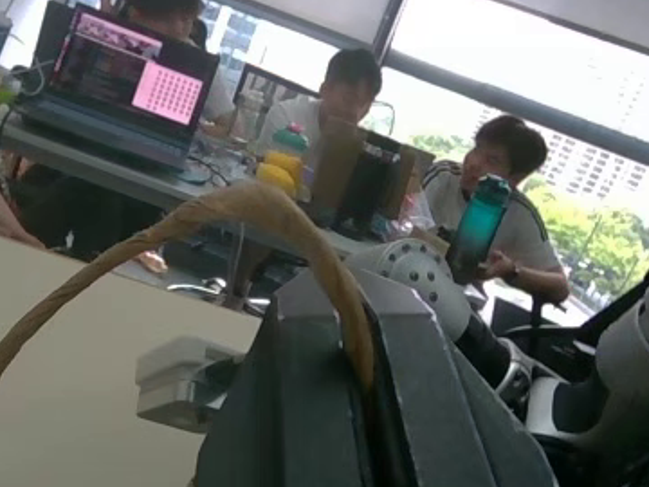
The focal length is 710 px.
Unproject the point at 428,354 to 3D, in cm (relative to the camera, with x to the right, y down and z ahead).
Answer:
(1.0, 1.1, 7.4)

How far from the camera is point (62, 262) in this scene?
789 mm

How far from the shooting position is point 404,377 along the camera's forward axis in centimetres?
6.9

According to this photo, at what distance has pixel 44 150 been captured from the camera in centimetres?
109.4

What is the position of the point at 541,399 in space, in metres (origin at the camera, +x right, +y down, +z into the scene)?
(0.127, 0.093, 0.433)

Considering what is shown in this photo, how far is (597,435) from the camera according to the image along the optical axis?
0.41 meters

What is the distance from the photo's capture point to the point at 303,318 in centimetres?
7.7

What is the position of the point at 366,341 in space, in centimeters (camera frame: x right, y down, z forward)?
(0.4, 1.0, 7.3)

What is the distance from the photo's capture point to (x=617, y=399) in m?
0.39

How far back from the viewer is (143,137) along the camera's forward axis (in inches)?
48.89

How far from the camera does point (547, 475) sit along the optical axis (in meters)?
0.07

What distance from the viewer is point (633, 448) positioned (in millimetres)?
400
